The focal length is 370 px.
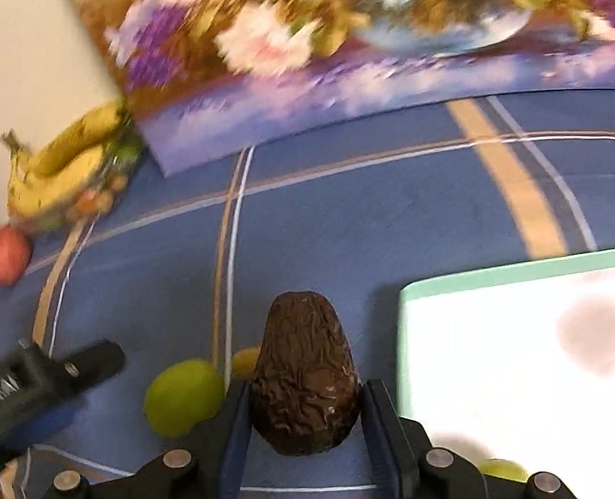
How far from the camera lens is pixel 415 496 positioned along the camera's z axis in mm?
63

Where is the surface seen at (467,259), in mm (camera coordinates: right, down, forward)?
(93, 4, 202)

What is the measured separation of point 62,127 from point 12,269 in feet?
0.646

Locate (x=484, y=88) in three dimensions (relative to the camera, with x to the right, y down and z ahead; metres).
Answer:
(0.165, -0.156, 0.296)

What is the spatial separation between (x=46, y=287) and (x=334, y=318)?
366mm

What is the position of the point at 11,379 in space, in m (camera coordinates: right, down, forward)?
(-0.103, 0.041, 0.090)

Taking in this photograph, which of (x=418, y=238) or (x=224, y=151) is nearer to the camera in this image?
(x=418, y=238)

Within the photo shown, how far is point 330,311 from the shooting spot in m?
0.129

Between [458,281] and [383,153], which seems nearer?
[458,281]

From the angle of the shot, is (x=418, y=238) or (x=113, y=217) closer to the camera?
(x=418, y=238)

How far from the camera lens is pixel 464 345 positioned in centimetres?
17.4

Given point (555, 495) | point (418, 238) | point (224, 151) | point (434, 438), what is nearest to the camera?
point (555, 495)

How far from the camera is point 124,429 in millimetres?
203

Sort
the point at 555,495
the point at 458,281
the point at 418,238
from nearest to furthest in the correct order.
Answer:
1. the point at 555,495
2. the point at 458,281
3. the point at 418,238

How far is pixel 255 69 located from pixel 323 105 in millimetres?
70

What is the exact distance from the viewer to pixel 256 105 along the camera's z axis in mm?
323

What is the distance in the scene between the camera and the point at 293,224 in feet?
0.866

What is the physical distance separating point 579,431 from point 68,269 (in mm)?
450

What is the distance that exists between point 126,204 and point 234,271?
0.650ft

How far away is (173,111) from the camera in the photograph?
12.82 inches

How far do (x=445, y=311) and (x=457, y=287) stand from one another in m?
0.019

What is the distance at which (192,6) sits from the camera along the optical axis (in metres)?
0.261

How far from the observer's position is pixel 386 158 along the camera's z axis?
0.280 metres
